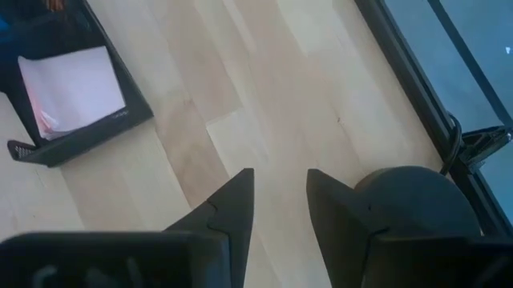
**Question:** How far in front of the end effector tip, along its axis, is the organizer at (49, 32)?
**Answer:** About 150 millimetres

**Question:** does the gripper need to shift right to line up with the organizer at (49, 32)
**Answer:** No

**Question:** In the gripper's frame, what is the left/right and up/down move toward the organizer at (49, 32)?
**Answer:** Left: 192 millimetres, up: 66 millimetres

